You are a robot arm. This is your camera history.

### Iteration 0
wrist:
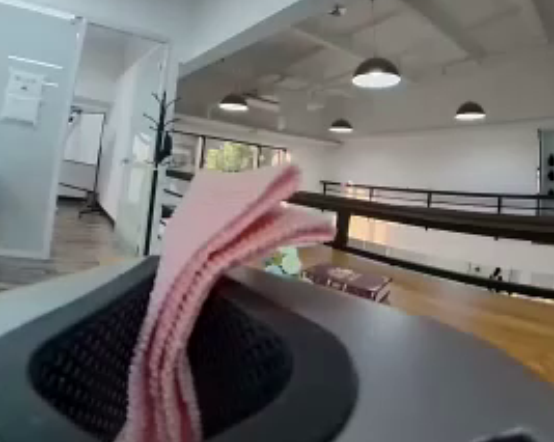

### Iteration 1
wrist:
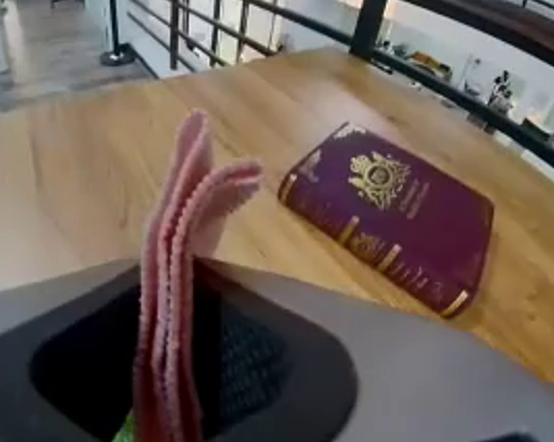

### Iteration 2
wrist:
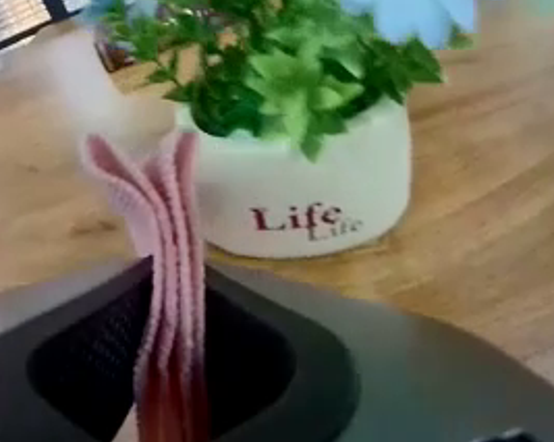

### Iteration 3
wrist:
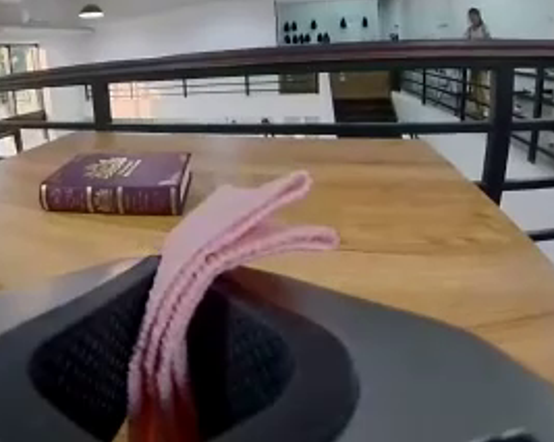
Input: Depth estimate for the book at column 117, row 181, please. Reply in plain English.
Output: The camera is 0.42 m from the book at column 117, row 181.
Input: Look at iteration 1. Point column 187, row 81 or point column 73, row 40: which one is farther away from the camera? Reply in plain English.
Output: Point column 73, row 40 is further away.
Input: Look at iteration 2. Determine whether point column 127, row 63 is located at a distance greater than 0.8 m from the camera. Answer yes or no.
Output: no
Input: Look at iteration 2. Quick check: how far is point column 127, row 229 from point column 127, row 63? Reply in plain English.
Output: 0.26 m
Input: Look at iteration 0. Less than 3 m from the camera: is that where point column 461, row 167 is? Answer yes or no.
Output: no
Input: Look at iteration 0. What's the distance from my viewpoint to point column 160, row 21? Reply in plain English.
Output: Around 2.43 m.
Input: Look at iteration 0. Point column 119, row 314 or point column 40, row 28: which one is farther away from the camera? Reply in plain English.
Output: Point column 40, row 28 is the more distant one.
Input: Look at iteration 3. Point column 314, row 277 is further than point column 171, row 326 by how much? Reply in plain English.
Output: Point column 314, row 277 sits 0.25 m further back.
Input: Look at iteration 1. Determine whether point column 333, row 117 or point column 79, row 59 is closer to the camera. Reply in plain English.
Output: Point column 333, row 117, by the look of it.
